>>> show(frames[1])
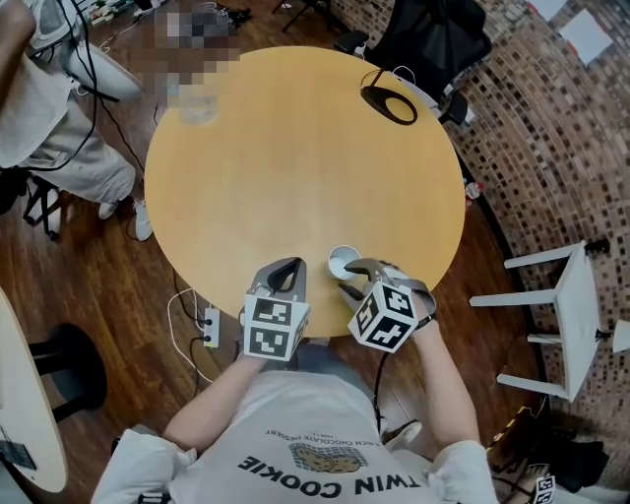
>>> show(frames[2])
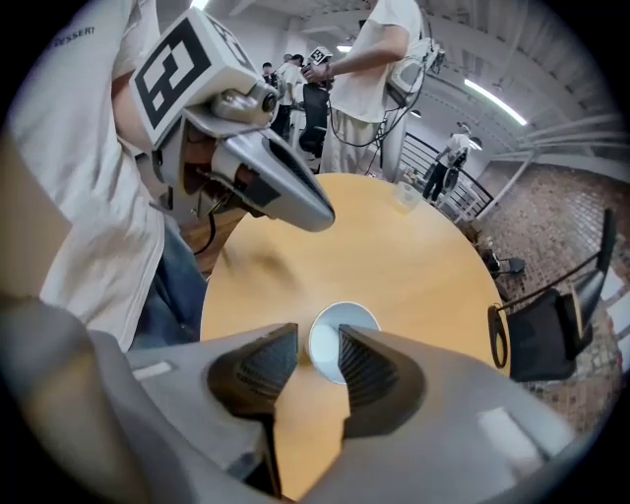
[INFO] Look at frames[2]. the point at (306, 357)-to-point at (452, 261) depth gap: 0.215 m
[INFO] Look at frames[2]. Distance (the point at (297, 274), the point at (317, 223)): 0.143 m
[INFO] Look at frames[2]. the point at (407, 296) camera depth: 0.273 m
